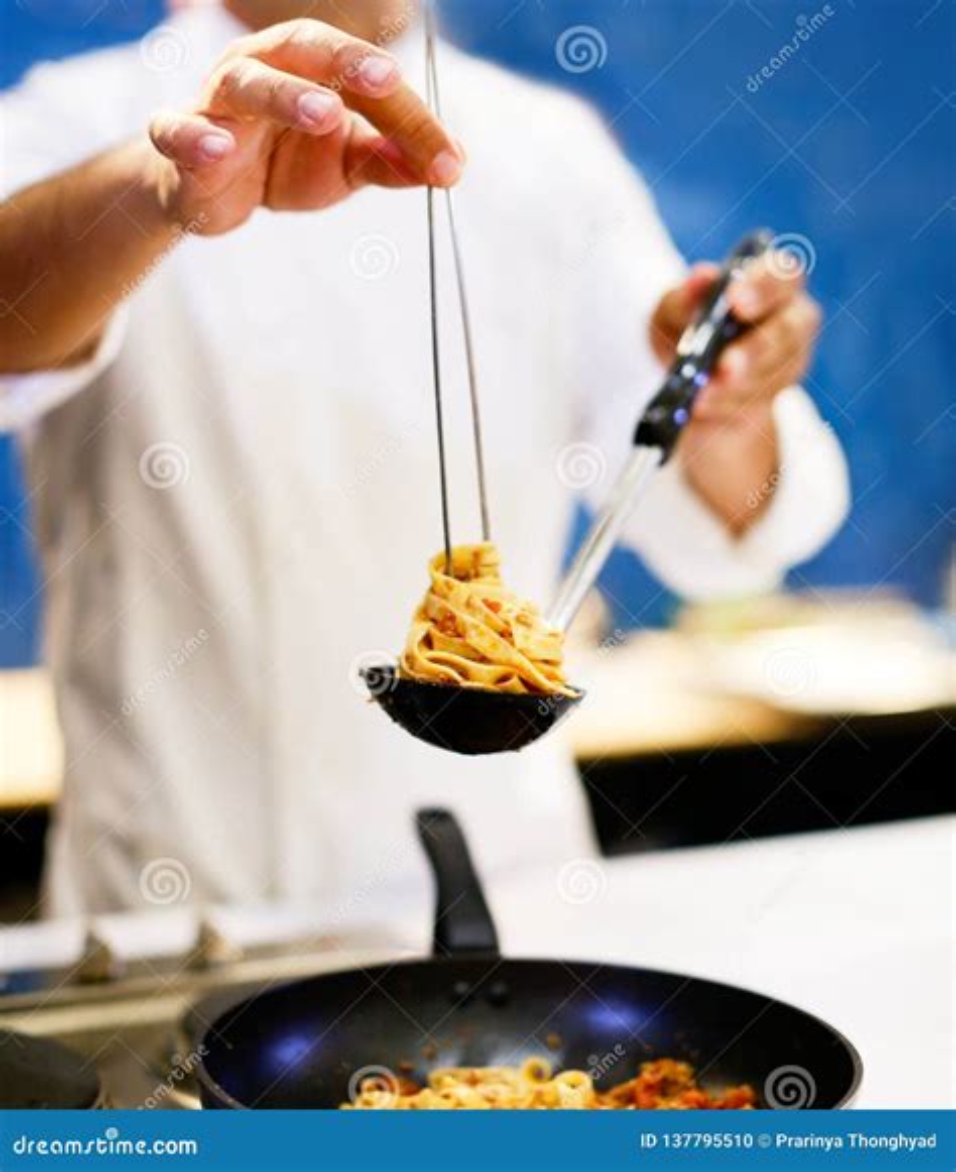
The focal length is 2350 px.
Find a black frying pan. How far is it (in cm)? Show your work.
Pixel: (507, 1017)
Endpoints: (228, 1011), (852, 1047)
Span in pixels = sqrt((852 - 228)^2 + (1047 - 1011)^2) = 625 px
Physical span ≈ 26.5 cm
Distance = focal length * physical span / span in pixels = 2350 * 26.5 / 625 = 99.6 cm
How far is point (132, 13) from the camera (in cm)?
142.8
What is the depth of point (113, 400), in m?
1.342
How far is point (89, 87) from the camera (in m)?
1.342
